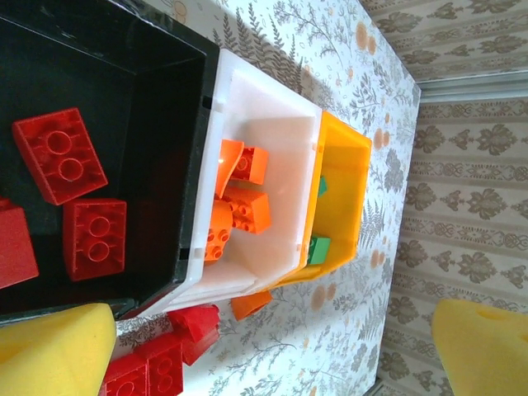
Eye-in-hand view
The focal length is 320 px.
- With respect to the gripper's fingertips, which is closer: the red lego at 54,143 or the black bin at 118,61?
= red lego
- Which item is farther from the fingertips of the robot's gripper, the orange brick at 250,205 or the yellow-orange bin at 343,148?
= yellow-orange bin
